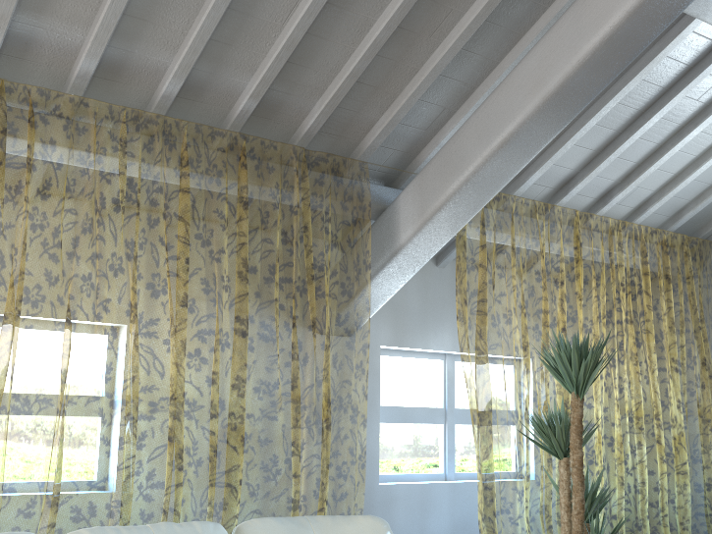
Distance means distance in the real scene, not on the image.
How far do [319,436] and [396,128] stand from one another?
5420 mm

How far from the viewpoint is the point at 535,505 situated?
11339mm

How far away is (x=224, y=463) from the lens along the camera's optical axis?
30.5 ft

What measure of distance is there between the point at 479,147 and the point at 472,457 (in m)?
2.87

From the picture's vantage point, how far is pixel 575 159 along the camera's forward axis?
19.1 feet

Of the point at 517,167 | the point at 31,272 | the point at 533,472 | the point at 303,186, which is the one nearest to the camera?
the point at 517,167

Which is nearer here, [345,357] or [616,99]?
[616,99]

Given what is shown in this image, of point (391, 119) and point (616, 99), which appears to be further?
point (616, 99)

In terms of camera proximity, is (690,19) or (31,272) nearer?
(690,19)

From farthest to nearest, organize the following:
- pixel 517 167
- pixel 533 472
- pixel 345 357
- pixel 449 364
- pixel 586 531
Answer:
pixel 533 472, pixel 345 357, pixel 449 364, pixel 517 167, pixel 586 531

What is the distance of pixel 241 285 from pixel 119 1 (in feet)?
35.1

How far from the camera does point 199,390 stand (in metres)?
9.68

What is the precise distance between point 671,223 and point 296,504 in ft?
25.9

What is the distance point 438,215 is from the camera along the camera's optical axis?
493cm

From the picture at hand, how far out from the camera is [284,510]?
9.67m

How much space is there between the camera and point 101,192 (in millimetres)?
9784

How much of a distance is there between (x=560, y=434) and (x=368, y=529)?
201cm

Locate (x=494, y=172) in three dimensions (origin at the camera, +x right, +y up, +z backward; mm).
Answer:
(751, 514, -4706)

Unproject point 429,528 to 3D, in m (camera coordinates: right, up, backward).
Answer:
(0.51, -1.81, -6.07)

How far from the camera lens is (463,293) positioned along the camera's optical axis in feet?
52.1

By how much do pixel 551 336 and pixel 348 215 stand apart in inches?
126

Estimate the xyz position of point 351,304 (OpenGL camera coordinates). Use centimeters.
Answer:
(-6, -46, -1055)

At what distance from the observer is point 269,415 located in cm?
993
